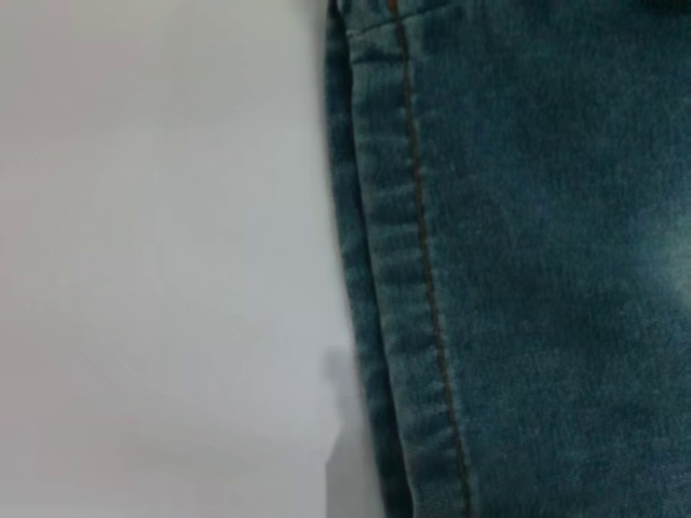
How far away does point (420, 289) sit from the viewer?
7.05 inches

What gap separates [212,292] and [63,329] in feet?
0.139

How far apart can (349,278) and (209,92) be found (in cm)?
6.5

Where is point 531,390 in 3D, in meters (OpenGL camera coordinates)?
(0.052, -0.034, -0.177)

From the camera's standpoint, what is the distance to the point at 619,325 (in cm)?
17.4

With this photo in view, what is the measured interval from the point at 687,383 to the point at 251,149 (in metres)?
0.133

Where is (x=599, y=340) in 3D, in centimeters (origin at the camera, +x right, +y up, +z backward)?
(6.9, -2.1, -17.6)

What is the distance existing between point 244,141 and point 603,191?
0.098m

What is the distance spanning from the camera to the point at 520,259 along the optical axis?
17.5cm

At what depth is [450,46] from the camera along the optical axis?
17.7 cm

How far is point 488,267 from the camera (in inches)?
6.97

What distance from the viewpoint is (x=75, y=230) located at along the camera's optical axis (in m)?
0.184

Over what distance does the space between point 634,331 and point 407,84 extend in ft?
0.291

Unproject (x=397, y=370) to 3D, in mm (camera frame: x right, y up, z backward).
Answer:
(16, -30, -179)

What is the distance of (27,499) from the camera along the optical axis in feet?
0.606

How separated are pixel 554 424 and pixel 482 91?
0.300ft

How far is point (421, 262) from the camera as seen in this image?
17.9 centimetres

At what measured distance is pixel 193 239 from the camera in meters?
0.183
